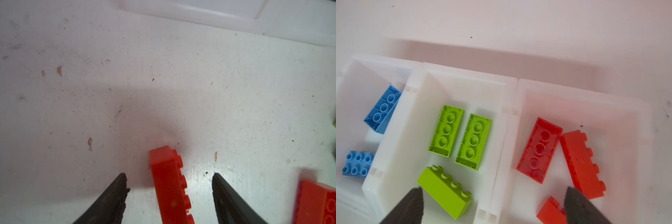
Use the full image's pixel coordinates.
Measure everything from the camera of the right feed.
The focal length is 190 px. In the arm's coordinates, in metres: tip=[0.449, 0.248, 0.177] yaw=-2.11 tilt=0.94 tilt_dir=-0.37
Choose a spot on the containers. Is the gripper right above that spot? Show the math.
Containers: pixel (513, 83)
Spot straight below the gripper: (519, 192)
Gap right in the image ~ 0.007 m, after correcting for the viewing angle (in raw pixels, the point is left of the landing spot)
Gap up in the image ~ 0.097 m
Image right, in the arm's axes = (cos(yaw), sin(yaw)) = (cos(-2.11), sin(-2.11)) = (-0.513, -0.858)
Image up, in the arm's axes = (-sin(yaw), cos(yaw)) = (0.858, -0.513)
Move = gap right * image right + gap up * image up = 0.007 * (-0.513, -0.858) + 0.097 * (0.858, -0.513) = (0.080, -0.056) m
Target = tip + move = (0.449, 0.248) + (0.080, -0.056) = (0.529, 0.192) m
Length of the move = sqrt(0.080**2 + (-0.056)**2) = 0.098 m
Lined up (within 0.02 m)? 0.098 >= 0.02, so no
